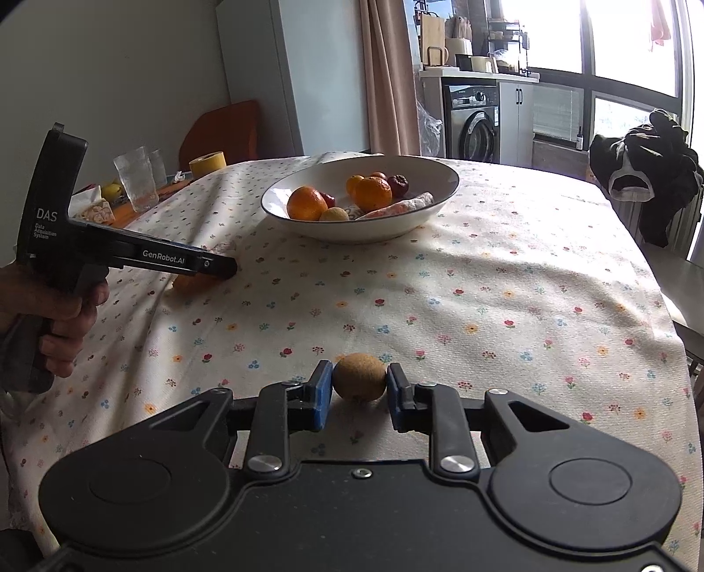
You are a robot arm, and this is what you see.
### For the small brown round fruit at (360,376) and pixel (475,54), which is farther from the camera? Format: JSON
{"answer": "pixel (475,54)"}

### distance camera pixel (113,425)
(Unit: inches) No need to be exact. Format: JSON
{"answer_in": 6}

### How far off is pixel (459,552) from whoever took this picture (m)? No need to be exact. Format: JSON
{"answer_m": 0.03}

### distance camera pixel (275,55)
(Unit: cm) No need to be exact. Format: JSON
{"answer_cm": 91}

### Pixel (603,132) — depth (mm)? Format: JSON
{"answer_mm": 1836}

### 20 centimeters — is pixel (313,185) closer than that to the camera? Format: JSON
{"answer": false}

